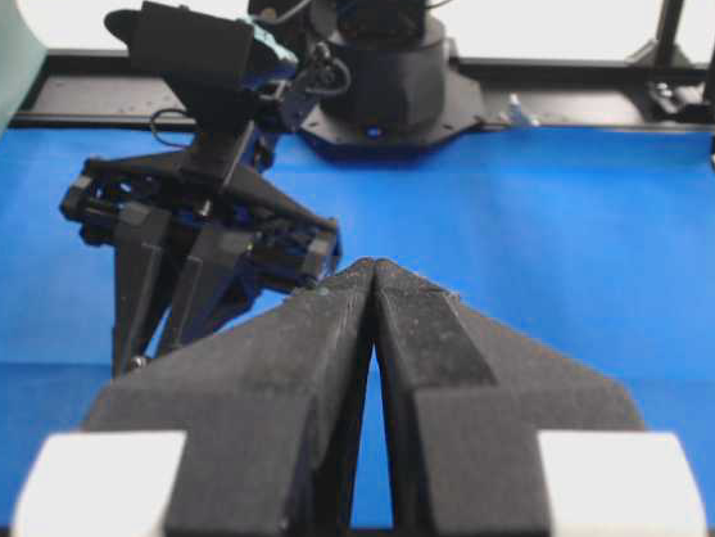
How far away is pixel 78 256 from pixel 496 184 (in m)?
0.333

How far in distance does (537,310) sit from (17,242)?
1.226 ft

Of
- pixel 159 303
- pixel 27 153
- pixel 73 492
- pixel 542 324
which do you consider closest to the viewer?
pixel 73 492

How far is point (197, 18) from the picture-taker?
1.170ft

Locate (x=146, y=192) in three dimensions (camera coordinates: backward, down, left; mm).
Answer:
(-384, -36, 99)

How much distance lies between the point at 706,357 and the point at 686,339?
0.018 meters

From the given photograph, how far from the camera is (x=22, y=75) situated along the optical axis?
77.3cm

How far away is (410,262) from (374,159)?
0.152 meters

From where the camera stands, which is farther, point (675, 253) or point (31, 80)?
point (31, 80)

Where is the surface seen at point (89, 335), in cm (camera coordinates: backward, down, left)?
(-51.5, 4.2, 16.8)

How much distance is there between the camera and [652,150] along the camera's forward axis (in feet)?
2.368

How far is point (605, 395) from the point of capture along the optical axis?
0.200ft

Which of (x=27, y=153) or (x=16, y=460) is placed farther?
(x=27, y=153)

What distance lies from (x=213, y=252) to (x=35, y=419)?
0.181m

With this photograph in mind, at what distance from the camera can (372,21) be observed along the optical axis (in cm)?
68.5

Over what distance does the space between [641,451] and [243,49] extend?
0.326 m

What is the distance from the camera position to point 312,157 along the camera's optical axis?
706 millimetres

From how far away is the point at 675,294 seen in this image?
1.854 feet

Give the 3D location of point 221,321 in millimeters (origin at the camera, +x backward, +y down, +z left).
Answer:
(-376, 24, 62)

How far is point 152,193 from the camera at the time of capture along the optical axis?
1.260 feet

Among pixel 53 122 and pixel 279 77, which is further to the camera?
pixel 53 122

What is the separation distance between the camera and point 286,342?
0.076 meters

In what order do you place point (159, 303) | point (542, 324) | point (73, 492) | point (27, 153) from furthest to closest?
point (27, 153), point (542, 324), point (159, 303), point (73, 492)
